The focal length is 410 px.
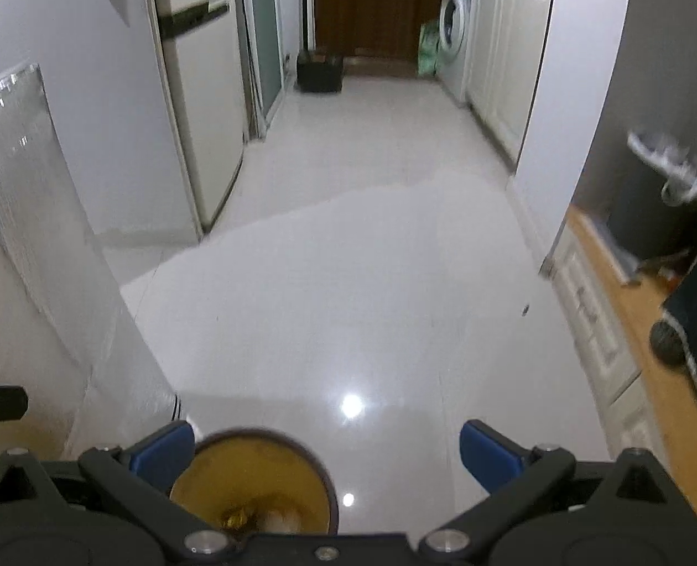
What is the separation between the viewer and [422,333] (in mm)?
1008

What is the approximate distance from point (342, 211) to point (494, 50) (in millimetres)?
1079

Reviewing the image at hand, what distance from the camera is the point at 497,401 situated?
2.865 feet

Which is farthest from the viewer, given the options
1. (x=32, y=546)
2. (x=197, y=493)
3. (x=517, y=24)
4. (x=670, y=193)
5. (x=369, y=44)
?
(x=369, y=44)

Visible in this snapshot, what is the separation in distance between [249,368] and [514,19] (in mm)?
1577

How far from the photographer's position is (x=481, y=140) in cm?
182.9

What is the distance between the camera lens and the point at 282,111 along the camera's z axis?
6.586 ft

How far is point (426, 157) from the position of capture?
5.439 ft

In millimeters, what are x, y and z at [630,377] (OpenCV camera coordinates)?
(607, 186, 716)

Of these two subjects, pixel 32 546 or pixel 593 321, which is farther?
pixel 593 321

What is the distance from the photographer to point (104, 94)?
0.863m

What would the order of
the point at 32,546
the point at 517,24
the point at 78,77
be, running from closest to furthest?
1. the point at 32,546
2. the point at 78,77
3. the point at 517,24

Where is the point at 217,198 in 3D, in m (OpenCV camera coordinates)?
(-0.433, -0.290, 1.315)

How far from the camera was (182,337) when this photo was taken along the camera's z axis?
0.976 metres

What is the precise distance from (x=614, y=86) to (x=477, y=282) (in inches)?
26.40

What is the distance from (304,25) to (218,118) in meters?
1.624

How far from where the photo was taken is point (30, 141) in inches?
13.59

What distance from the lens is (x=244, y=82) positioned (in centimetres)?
148.5

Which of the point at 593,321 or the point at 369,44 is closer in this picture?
the point at 593,321

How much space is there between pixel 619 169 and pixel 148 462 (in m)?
1.155

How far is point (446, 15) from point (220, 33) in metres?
1.594

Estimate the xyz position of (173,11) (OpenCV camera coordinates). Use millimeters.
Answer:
(-412, -678, 780)

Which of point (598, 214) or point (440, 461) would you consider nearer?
point (440, 461)
